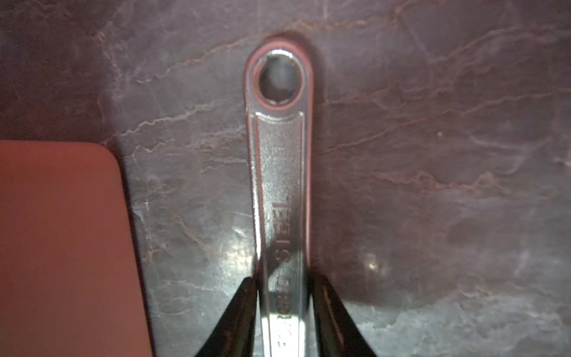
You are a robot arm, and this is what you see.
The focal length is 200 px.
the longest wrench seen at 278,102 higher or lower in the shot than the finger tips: higher
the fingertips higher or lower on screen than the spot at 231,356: higher
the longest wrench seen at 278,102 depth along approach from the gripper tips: 0.020 meters
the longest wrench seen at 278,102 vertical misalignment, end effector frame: 0.077 meters up
